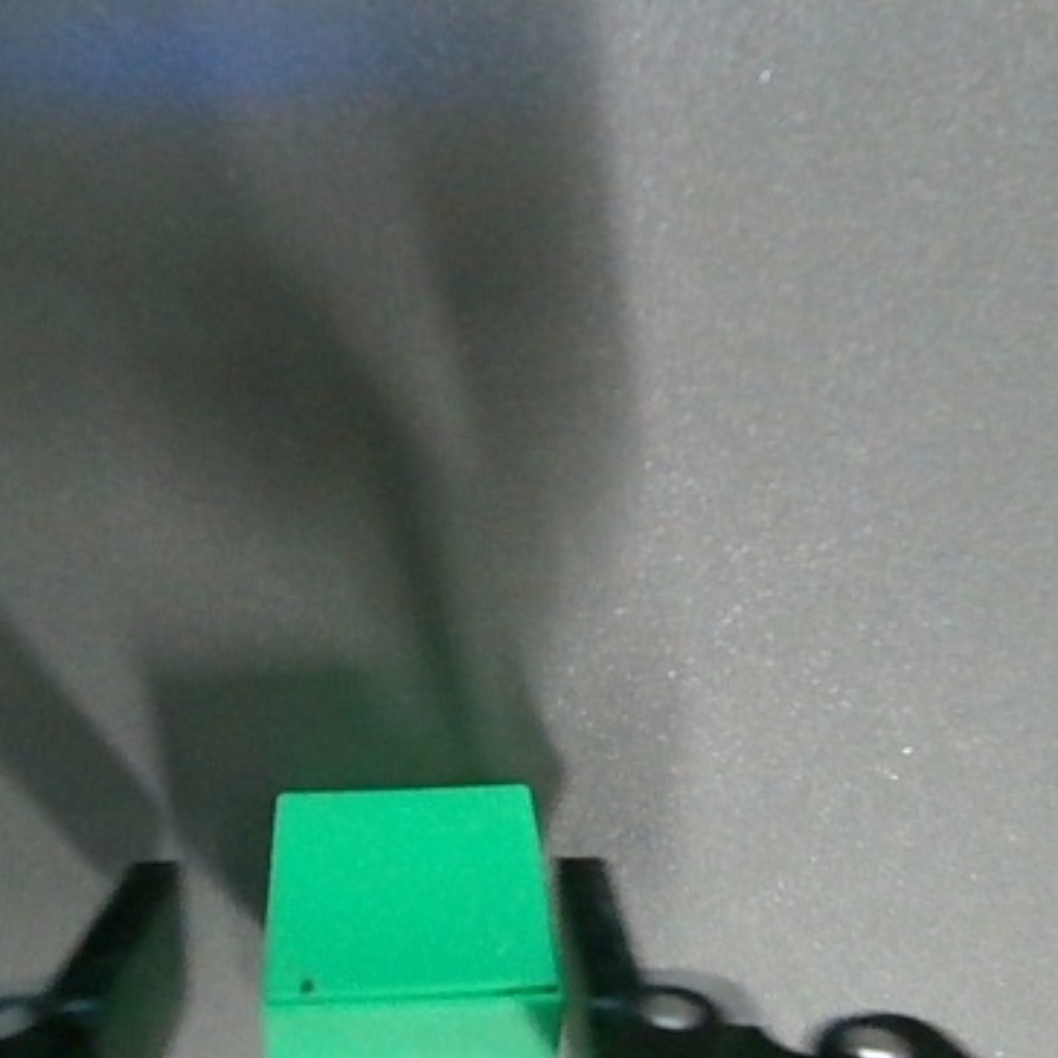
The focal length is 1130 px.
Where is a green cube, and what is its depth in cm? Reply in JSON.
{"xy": [411, 943], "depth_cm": 13.3}
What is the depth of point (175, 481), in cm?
13.0
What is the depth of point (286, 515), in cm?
13.3
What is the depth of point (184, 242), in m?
0.12
